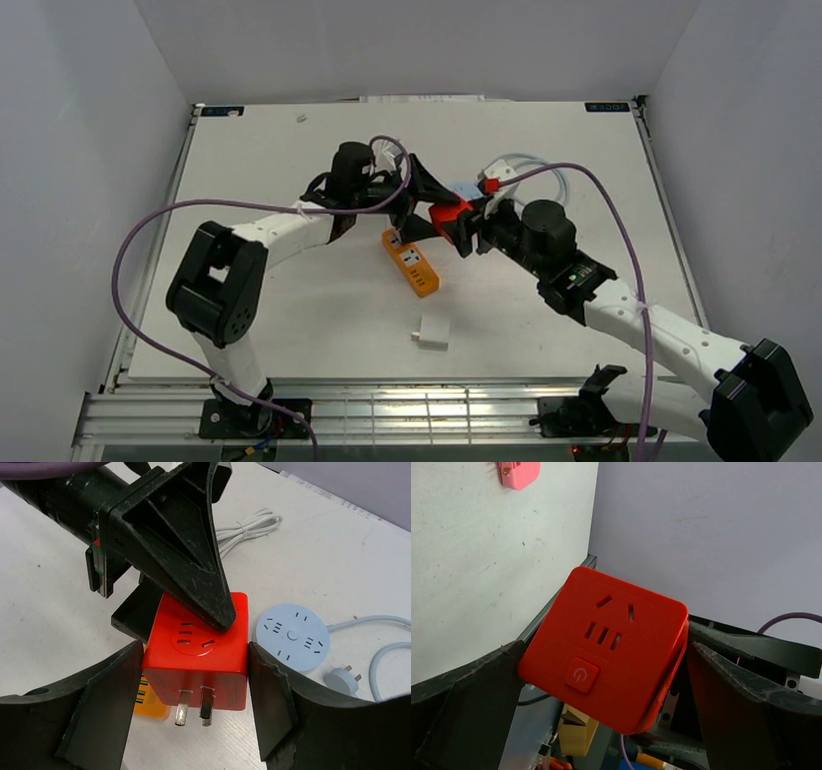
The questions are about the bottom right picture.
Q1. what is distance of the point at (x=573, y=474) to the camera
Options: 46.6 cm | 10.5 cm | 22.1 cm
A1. 46.6 cm

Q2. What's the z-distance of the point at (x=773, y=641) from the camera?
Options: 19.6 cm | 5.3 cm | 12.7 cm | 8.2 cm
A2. 19.6 cm

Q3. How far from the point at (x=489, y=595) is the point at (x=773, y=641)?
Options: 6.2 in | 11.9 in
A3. 11.9 in

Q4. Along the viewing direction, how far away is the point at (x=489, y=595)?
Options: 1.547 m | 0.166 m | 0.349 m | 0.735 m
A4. 0.349 m

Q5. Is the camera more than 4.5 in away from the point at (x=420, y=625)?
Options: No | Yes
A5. Yes

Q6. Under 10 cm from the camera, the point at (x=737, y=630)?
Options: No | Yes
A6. No

